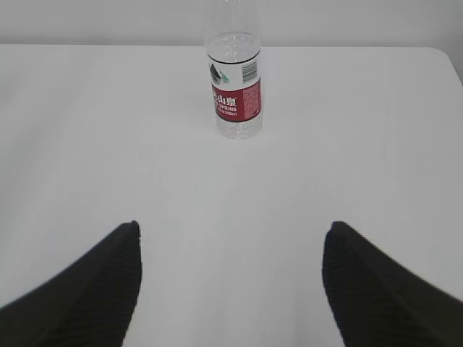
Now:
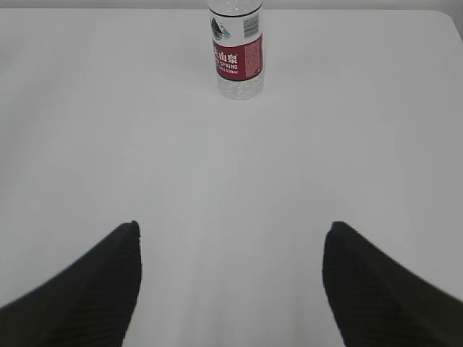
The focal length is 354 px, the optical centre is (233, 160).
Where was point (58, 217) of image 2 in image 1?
[53, 267]
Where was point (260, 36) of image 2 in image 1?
[259, 80]
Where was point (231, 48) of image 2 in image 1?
[230, 92]
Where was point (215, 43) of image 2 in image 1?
[213, 86]
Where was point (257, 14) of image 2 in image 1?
[255, 61]
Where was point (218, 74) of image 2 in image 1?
[218, 115]
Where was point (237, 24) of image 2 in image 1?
[236, 70]
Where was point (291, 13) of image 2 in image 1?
[289, 50]
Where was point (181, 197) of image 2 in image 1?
[179, 244]
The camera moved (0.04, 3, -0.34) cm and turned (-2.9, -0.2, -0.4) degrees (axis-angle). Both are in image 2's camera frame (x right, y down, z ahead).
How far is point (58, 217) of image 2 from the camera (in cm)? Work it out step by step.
In image 1: (53, 267)
Lens distortion: small
With the camera's turn undone = (53, 267) rotated by (2.9, 0.2, 0.4) degrees = (56, 246)
Disparity in y = 246 - 217 = 29 px
Pixels from centre = 246 - 160 = 86 px
Depth = (focal length * move down - pixels from centre * move ahead) / disparity = (354 * 3 - 86 * (-0.34)) / 29 = (1062 - (-29.24)) / 29 = 1091.24 / 29 = 37.6 cm
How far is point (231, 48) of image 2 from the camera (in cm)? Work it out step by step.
In image 1: (230, 92)
Lens distortion: small
With the camera's turn undone = (230, 92) rotated by (2.9, 0.2, 0.4) degrees = (232, 73)
Disparity in y = 73 - 48 = 25 px
Pixels from centre = 73 - 160 = -87 px
Depth = (focal length * move down - pixels from centre * move ahead) / disparity = (354 * 3 - (-87) * (-0.34)) / 25 = (1062 - 29.58) / 25 = 1032.42 / 25 = 41.3 cm
